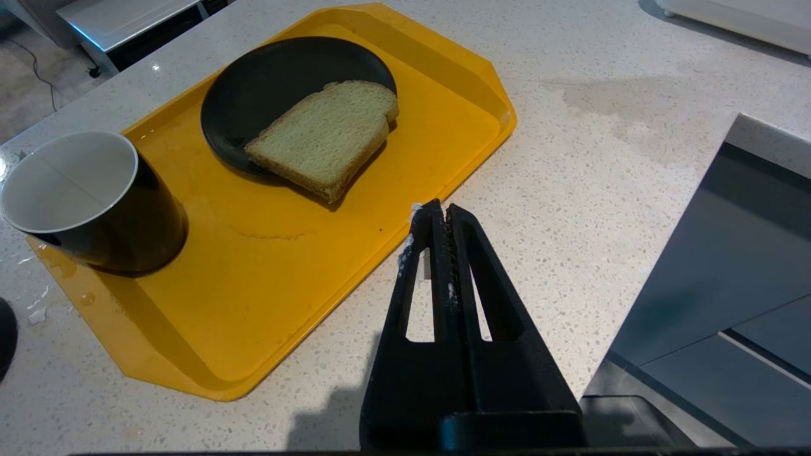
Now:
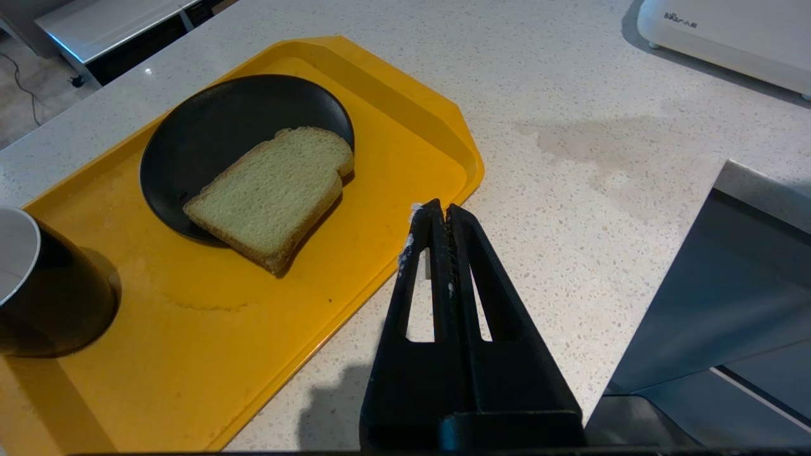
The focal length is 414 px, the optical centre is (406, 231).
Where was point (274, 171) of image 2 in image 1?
[327, 116]
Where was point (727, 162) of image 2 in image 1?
[739, 115]
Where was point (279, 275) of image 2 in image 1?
[333, 207]
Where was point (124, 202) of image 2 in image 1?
[185, 148]
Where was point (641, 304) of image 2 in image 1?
[663, 234]
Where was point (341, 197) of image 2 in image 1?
[386, 143]
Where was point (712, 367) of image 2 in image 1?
[719, 332]
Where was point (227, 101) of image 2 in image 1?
[275, 59]
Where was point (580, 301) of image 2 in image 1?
[607, 232]
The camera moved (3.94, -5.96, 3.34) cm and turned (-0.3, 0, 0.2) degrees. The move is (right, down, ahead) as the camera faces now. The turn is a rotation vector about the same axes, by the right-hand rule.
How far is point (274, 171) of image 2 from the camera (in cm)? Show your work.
Same point in image 1: (327, 116)
Lens distortion: small
Without the rotation = (327, 116) rotated by (0.3, 0, -0.2) degrees = (326, 114)
Disparity in y = 114 - 171 = -57 px
Pixels from centre = 114 - 231 = -117 px
Depth = (focal length × move down - pixels from centre × move ahead) / disparity = (414 × (-5.96) - (-117) × 3.34) / (-57) = (-2467.44 - (-390.78)) / (-57) = -2076.66 / (-57) = 36.4 cm
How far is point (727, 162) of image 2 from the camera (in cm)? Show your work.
Same point in image 1: (739, 115)
Lens distortion: small
Without the rotation = (739, 115) rotated by (0.3, 0, -0.2) degrees = (739, 111)
Disparity in y = 111 - 162 = -51 px
Pixels from centre = 111 - 231 = -120 px
Depth = (focal length × move down - pixels from centre × move ahead) / disparity = (414 × (-5.96) - (-120) × 3.34) / (-51) = (-2467.44 - (-400.8)) / (-51) = -2066.64 / (-51) = 40.5 cm
